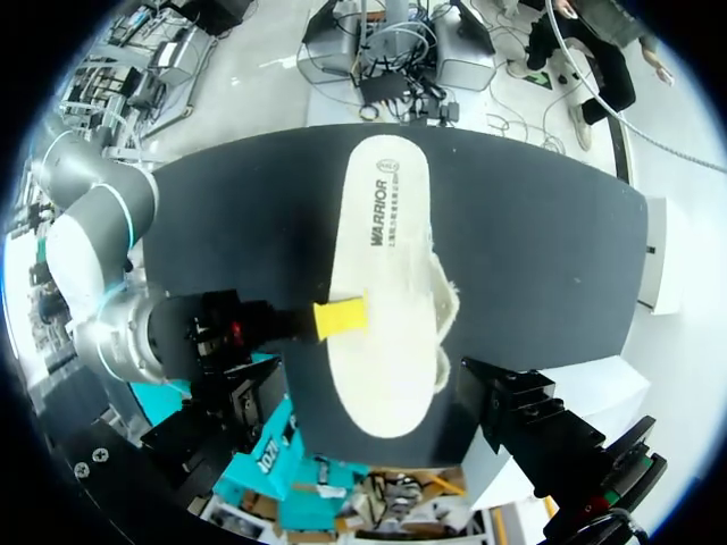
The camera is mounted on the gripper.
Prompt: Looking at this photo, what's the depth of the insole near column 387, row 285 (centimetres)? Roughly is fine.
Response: Estimated at 18 cm.

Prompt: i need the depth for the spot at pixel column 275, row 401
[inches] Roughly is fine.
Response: It's about 3 in away.

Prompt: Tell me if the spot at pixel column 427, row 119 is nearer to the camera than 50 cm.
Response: no

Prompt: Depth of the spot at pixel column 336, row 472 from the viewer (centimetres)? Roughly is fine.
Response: The spot at pixel column 336, row 472 sits about 100 cm away.

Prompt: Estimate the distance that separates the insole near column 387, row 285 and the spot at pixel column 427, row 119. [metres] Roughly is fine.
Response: My estimate is 0.92 m.

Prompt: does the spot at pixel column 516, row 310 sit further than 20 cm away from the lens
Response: yes

